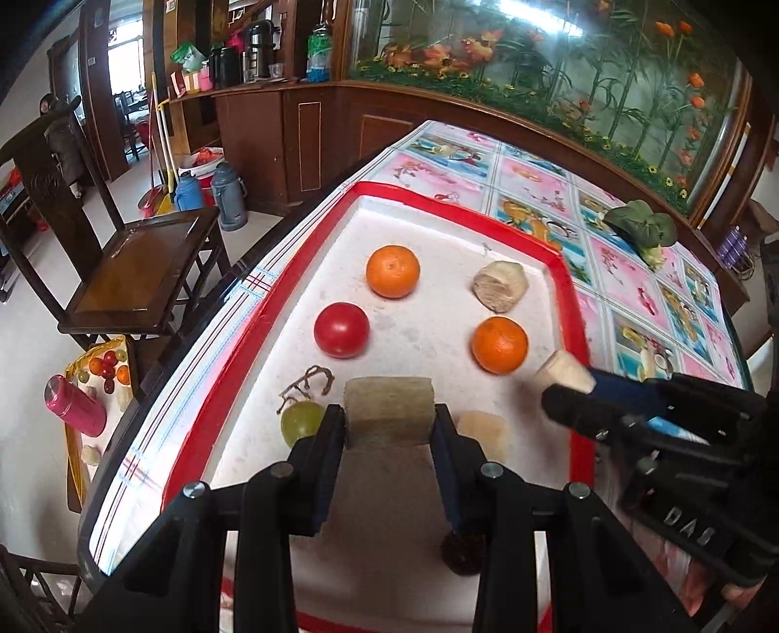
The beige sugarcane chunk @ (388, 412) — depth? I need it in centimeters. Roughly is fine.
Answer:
10
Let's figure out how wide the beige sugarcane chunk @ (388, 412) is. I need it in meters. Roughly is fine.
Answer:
0.03
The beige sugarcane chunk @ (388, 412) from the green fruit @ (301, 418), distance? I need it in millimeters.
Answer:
49
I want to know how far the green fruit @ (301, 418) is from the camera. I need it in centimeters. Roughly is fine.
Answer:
13
